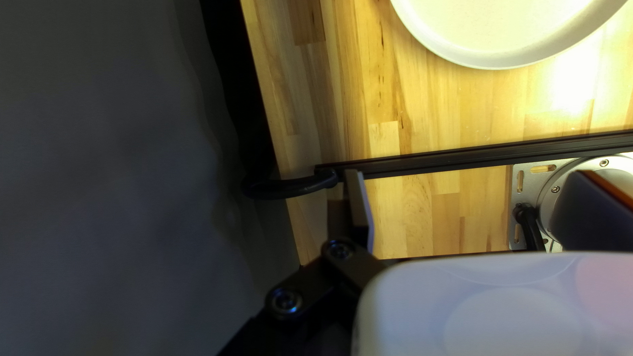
The camera sees point [610, 204] at a depth of 12 cm.
The camera sees point [598, 258] at a depth of 8 cm.
The camera sees point [484, 77] at a depth of 38 cm.
The camera sees point [72, 20] at a depth of 30 cm.
The camera sees point [520, 77] at a depth of 38 cm.
The camera sees point [509, 312] at a depth of 7 cm.
In this image, the depth of point [148, 128] is roughly 38 cm.
The segment joining point [509, 312] and point [72, 20] has a length of 37 cm.
